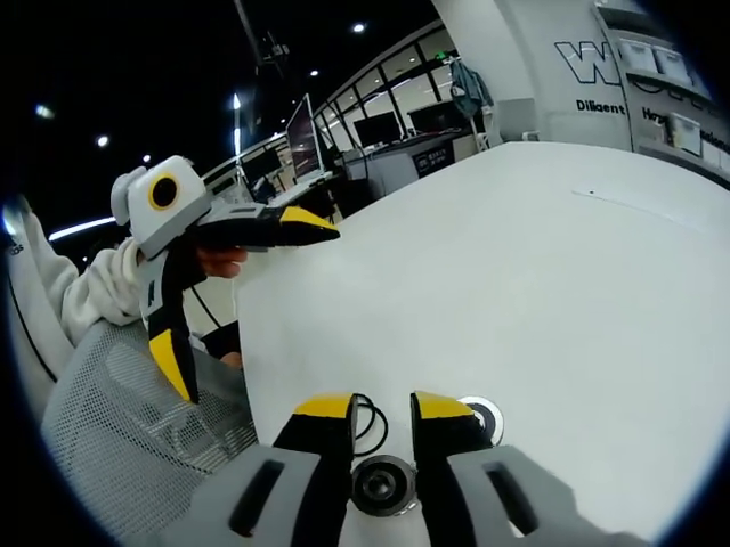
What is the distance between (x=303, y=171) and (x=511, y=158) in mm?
666

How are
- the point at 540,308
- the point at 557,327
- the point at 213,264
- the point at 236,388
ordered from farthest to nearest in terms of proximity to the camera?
1. the point at 236,388
2. the point at 213,264
3. the point at 540,308
4. the point at 557,327

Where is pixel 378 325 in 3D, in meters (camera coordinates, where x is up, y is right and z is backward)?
(-0.046, 0.002, -0.243)

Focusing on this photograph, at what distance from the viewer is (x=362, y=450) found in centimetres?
14.0

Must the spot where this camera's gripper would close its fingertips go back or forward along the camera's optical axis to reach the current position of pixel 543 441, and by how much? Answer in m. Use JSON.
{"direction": "back", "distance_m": 0.029}

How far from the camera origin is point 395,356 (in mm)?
203

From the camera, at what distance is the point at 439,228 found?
368 mm

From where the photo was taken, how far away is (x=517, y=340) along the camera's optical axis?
0.166 m

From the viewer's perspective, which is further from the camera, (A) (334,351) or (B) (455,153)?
(B) (455,153)

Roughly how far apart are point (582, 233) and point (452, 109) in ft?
8.419

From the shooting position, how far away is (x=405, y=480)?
100 millimetres

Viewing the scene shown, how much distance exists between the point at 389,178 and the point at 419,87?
2.145 m

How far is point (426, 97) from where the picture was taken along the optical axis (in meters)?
2.859

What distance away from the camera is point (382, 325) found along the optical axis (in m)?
0.240

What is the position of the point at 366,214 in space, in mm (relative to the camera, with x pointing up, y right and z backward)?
(157, -23, -562)

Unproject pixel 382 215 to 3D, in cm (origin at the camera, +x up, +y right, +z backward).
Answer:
(14.1, 1.4, -51.5)

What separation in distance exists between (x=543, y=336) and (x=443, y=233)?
23.0 centimetres

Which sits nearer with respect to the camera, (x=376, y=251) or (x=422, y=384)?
(x=422, y=384)

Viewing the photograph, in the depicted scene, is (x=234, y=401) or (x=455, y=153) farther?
(x=455, y=153)

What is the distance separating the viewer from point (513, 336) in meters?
0.170

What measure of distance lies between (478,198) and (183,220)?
45.8 centimetres

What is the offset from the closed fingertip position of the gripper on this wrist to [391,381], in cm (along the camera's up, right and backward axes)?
(-1.9, 0.8, -5.7)

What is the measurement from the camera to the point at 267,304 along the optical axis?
376 millimetres

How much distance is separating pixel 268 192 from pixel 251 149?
2054 mm

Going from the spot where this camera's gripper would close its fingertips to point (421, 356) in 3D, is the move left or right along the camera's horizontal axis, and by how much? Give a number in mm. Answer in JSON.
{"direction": "right", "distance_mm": 34}

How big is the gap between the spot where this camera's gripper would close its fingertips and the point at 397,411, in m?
0.049

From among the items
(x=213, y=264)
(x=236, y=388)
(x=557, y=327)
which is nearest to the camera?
(x=557, y=327)
